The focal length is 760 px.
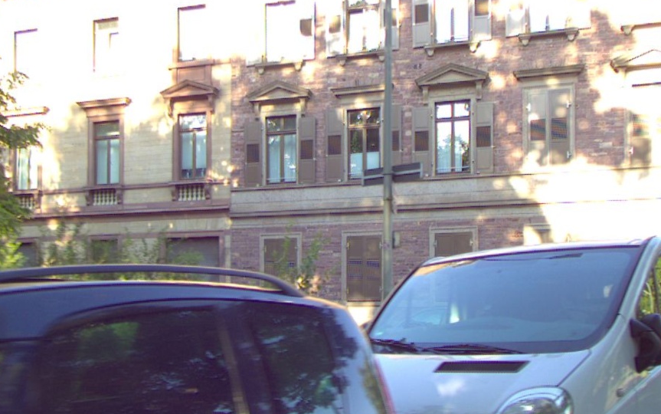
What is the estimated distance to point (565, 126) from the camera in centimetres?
2409

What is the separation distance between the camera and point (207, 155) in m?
26.1

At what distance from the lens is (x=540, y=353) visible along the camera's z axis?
4.07m

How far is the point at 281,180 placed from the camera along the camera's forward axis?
25.6 m

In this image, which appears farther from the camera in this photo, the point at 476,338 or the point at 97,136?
the point at 97,136

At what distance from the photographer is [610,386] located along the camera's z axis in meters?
3.93

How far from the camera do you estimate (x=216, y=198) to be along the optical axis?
2586 centimetres

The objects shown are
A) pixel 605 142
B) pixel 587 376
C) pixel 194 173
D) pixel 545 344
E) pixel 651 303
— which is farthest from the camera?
pixel 194 173

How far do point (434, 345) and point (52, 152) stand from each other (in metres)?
25.6

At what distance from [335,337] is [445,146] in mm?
22613

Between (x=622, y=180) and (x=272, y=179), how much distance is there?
35.0 ft

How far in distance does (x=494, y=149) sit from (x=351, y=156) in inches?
176

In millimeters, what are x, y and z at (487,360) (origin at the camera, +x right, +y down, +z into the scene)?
(843, 801, 4133)

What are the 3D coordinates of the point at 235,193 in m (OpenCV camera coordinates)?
(-3.24, -0.42, 25.73)

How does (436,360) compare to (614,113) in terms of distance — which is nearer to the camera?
(436,360)

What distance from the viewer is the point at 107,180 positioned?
89.1 ft

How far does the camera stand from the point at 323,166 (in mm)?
25162

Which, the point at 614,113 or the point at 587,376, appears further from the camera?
the point at 614,113

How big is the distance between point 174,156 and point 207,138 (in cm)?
136

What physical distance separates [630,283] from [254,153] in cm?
2184

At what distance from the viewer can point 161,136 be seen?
26676 mm

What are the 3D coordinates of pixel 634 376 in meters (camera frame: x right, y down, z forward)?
(1.61, 0.87, 4.13)

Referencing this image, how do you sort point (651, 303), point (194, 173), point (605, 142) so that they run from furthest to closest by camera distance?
point (194, 173) → point (605, 142) → point (651, 303)
